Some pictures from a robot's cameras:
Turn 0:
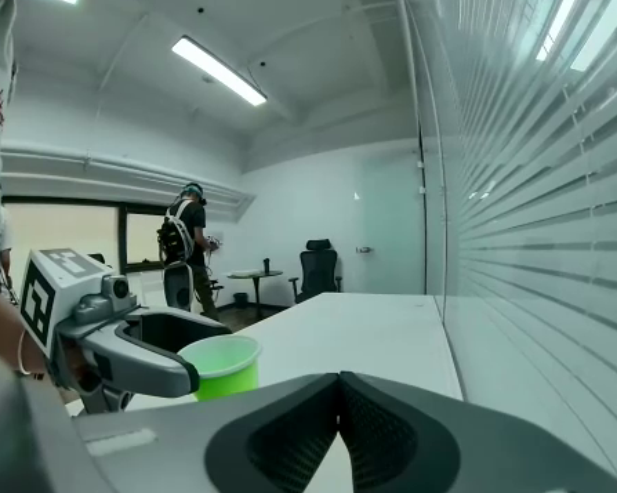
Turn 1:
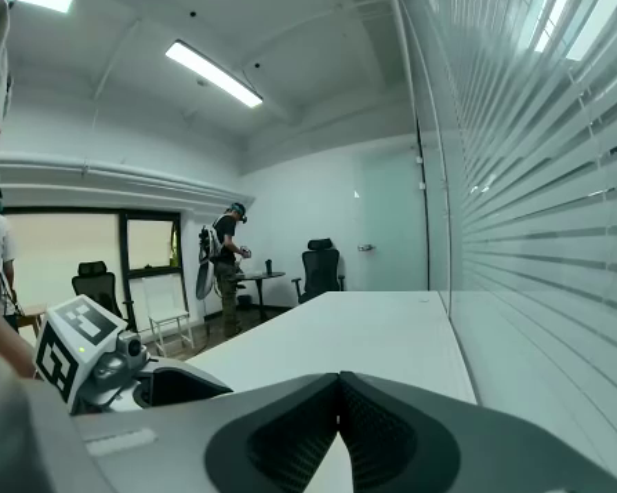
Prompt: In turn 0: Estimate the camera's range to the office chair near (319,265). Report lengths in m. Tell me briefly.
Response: I'd say 2.85 metres.

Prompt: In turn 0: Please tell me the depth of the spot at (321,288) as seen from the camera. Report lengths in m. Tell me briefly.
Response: I'd estimate 2.77 metres.

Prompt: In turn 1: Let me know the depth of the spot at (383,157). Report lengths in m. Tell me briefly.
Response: I'd estimate 2.64 metres.

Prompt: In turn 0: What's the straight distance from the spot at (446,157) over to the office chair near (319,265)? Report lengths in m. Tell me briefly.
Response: 2.37 metres or so.

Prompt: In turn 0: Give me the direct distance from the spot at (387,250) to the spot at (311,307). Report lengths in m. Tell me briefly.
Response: About 2.00 metres.

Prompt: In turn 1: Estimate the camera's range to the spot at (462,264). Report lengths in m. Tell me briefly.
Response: I'd say 0.45 metres.

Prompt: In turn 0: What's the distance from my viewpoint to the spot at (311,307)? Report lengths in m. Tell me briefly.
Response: Somewhere near 0.87 metres.

